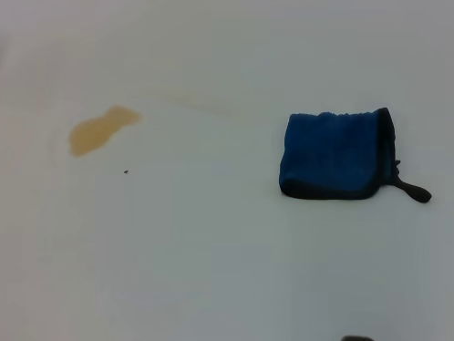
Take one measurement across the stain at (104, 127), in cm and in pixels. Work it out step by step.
Real size ≈ 8.0 cm
Edge pixels: (71, 144), (136, 112)
Apparent size = √((136 − 71)² + (144 − 112)²) = 72 px
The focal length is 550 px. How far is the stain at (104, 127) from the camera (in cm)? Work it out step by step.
Distance from the camera = focal length × real size ÷ apparent size = 550 × 8.0 ÷ 72 = 61.1 cm
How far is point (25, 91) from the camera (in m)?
0.665
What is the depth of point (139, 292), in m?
0.519
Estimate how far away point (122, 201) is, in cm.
57.6
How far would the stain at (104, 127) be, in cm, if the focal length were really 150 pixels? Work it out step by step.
Distance from the camera = focal length × real size ÷ apparent size = 150 × 8.0 ÷ 72 = 16.7 cm
